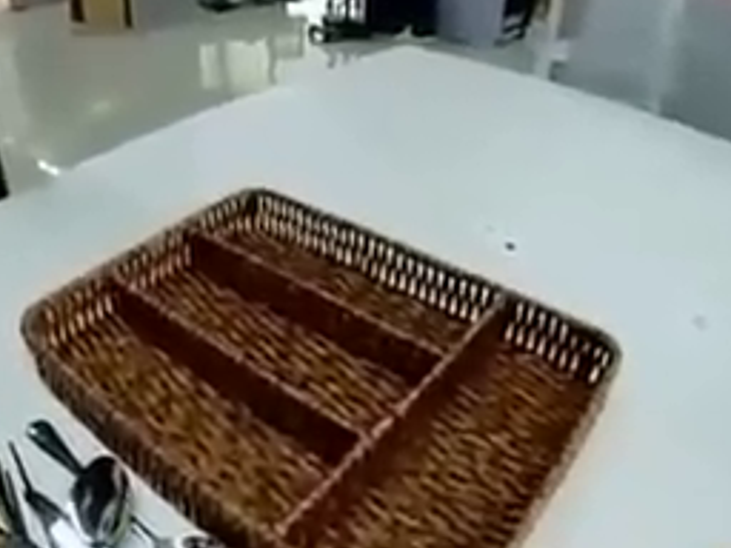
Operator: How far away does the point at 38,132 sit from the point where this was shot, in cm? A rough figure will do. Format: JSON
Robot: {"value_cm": 290}
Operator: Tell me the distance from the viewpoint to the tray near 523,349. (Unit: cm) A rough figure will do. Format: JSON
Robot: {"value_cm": 44}
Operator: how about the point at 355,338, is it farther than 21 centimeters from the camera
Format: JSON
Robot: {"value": true}
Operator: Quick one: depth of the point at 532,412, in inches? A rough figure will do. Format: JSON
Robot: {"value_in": 16}
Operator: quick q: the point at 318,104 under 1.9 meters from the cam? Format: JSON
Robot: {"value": true}
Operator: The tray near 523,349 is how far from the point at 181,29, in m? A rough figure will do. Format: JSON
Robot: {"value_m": 4.99}
